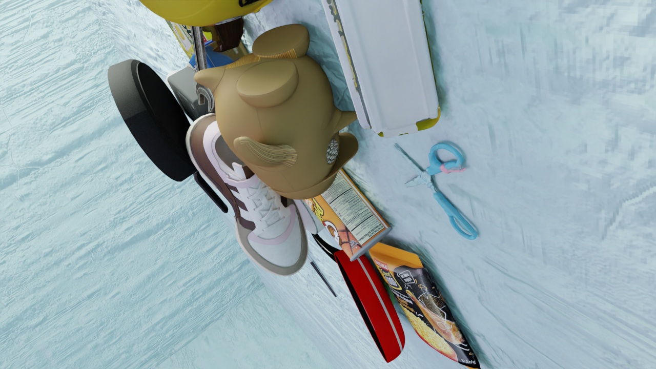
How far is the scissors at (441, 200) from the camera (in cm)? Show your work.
Edge pixels: (446, 142), (463, 237)
Physical size across the view ≈ 9.9 cm
Apparent size = √((463 − 446)² + (237 − 142)²) = 97 px
Focal length ≈ 470 px
Depth = focal length × physical size / apparent size = 470 × 9.9 / 97 = 48.0 cm
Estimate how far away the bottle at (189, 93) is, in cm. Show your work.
Edge pixels: (176, 70), (200, 117)
Physical size across the view ≈ 8.9 cm
Apparent size = √((200 − 176)² + (117 − 70)²) = 53 px
Depth = focal length × physical size / apparent size = 470 × 8.9 / 53 = 78.9 cm
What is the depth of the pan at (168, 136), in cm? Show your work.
Edge pixels: (129, 59), (225, 212)
Physical size across the view ≈ 30.9 cm
Apparent size = √((225 − 129)² + (212 − 59)²) = 181 px
Depth = focal length × physical size / apparent size = 470 × 30.9 / 181 = 80.2 cm
